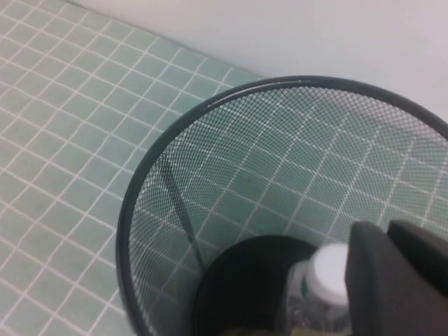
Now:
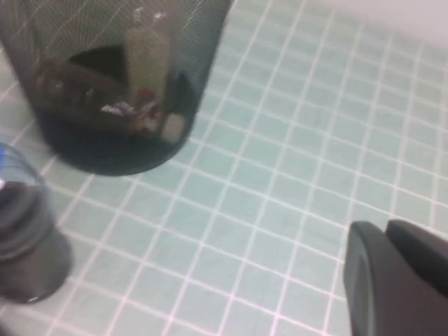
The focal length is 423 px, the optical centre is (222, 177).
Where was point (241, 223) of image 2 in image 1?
out of view
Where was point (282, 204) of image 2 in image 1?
out of view
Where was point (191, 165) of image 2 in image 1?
out of view
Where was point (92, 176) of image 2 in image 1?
out of view
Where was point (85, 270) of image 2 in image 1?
out of view
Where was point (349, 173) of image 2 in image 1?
out of view
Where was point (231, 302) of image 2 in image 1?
out of view
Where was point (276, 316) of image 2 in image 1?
out of view
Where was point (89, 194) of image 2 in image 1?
out of view
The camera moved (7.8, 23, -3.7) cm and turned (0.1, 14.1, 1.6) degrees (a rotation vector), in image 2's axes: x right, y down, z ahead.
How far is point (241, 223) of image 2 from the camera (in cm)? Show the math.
Same point in image 1: out of view, so can't triangulate
Estimated depth ≈ 48.1 cm
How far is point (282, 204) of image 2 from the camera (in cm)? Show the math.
Same point in image 1: out of view, so can't triangulate
Estimated depth ≈ 50.1 cm
